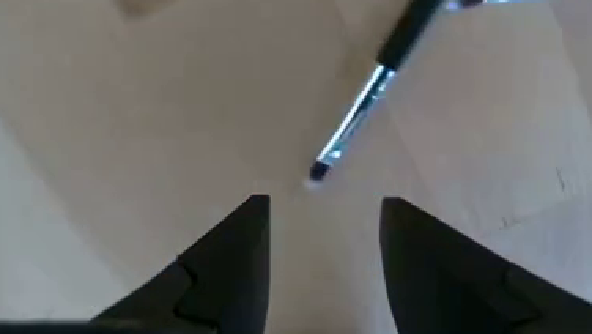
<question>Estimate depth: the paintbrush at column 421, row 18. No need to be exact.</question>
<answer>12 cm</answer>
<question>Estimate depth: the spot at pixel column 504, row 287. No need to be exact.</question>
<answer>7 cm</answer>
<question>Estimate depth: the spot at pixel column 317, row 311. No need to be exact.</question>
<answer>16 cm</answer>
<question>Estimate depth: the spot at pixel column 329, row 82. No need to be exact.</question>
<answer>13 cm</answer>
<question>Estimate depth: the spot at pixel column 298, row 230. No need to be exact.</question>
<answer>15 cm</answer>
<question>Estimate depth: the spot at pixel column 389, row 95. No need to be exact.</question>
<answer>13 cm</answer>
